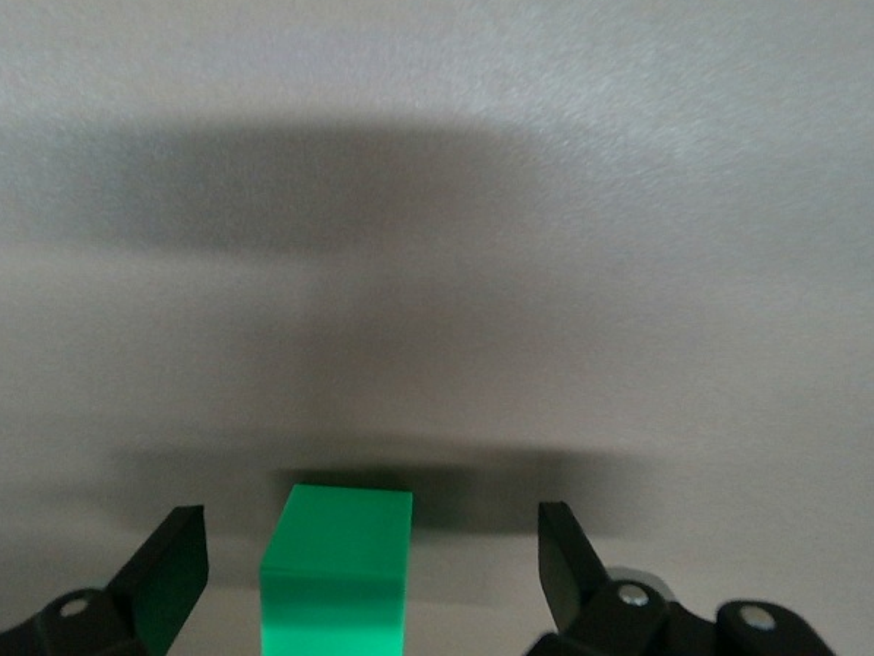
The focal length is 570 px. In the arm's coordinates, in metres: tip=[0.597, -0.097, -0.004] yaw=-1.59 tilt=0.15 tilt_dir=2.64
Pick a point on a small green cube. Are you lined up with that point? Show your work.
Small green cube: pixel (336, 570)
Going straight down, the gripper lands at: (372, 513)
Gap right in the image ≈ -0.004 m
Gap up in the image ≈ 0.007 m, ignoring height (the point only appears below the landing spot because of the viewpoint)
Image right, in the arm's axes = (cos(yaw), sin(yaw)) = (cos(-1.59), sin(-1.59)) = (-0.019, -1.000)
Image up, in the arm's axes = (-sin(yaw), cos(yaw)) = (1.000, -0.019)
Move = gap right × image right + gap up × image up = -0.004 × (-0.019, -1.000) + 0.007 × (1.000, -0.019) = (0.007, 0.004) m
Target = tip + move = (0.597, -0.097) + (0.007, 0.004) = (0.604, -0.093) m
Length of the move = √(0.007² + 0.004²) = 0.008 m
Lined up (within 0.02 m)? 0.008 < 0.02, so yes
